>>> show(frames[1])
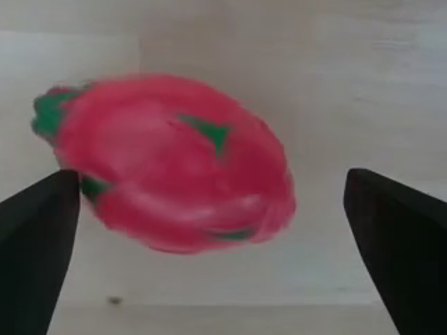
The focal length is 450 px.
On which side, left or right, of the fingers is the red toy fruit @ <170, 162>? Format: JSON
{"estimate": "left"}
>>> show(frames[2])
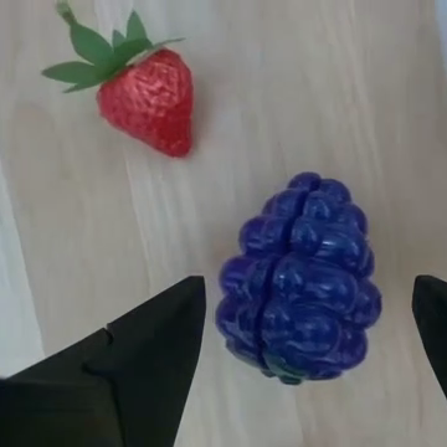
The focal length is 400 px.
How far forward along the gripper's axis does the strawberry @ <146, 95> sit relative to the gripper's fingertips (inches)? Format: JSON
{"estimate_in": 1.2}
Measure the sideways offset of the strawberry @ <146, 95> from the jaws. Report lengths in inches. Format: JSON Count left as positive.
{"left_in": 1.9}
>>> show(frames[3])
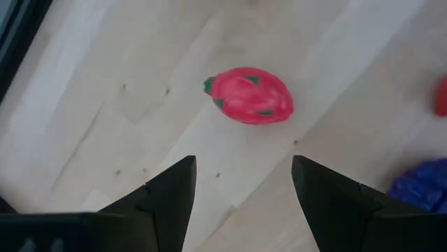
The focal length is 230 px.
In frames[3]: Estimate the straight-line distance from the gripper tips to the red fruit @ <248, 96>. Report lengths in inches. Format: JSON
{"estimate_in": 3.2}
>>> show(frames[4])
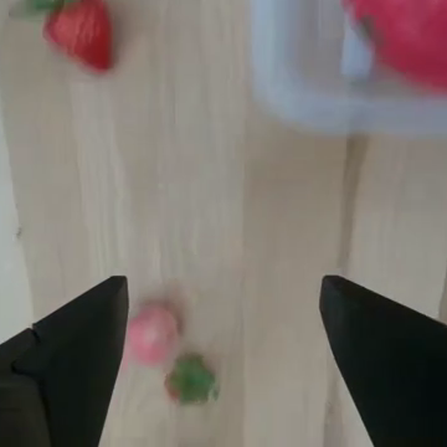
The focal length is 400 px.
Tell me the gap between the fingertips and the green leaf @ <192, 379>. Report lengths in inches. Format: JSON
{"estimate_in": 5.4}
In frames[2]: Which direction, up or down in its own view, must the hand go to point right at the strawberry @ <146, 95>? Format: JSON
{"estimate": "up"}
